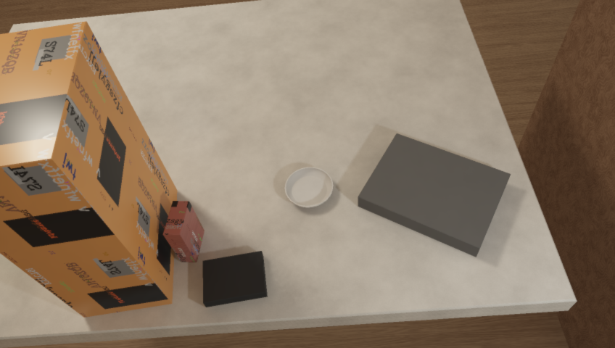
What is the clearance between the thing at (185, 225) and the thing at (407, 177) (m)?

0.184

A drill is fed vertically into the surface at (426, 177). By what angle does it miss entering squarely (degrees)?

0

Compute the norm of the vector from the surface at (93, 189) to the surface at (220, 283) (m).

0.192

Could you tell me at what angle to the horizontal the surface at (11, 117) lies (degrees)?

0

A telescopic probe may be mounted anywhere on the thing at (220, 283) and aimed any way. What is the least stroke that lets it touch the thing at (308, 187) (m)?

0.071

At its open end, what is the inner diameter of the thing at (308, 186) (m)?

0.056

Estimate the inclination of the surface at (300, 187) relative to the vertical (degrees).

90

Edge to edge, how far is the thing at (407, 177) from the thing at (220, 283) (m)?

0.125

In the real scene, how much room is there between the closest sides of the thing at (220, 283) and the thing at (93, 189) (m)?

0.036

